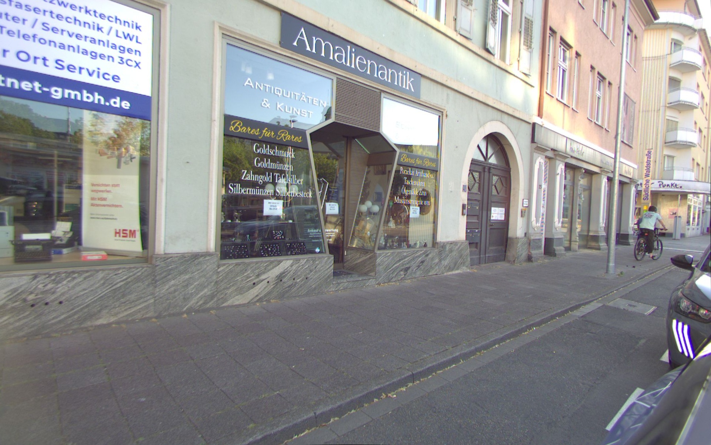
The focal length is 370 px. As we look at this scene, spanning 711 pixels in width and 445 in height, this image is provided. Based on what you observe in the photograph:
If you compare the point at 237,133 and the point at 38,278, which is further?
the point at 237,133

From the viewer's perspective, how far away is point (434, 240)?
7620 mm

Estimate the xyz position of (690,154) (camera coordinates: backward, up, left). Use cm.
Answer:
(-3109, 522, -2872)

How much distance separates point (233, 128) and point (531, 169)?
871cm

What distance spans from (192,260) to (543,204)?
9.80 metres

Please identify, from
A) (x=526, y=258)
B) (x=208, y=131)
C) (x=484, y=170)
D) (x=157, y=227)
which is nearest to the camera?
(x=157, y=227)

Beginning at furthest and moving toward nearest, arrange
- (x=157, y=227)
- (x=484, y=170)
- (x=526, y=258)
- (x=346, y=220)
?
(x=526, y=258) → (x=484, y=170) → (x=346, y=220) → (x=157, y=227)

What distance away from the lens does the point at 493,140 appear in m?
9.66

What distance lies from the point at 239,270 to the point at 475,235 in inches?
241

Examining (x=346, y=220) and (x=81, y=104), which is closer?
(x=81, y=104)

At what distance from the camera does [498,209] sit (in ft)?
32.4

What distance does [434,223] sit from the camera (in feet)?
25.2

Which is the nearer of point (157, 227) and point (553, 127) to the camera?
point (157, 227)

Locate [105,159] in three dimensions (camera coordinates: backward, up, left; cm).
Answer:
(-422, 65, 281)

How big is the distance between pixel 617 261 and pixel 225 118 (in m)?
11.3

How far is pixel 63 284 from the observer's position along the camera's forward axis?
352 centimetres

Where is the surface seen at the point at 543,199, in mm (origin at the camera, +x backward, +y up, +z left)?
(-10578, 518, -5541)

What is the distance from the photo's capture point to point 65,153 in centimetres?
500

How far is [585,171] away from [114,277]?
1494 centimetres

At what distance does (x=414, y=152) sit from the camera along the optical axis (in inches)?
319

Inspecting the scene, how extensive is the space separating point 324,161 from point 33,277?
9.18 metres

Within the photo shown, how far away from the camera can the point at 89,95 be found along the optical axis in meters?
3.66

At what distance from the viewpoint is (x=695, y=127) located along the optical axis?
1214 inches
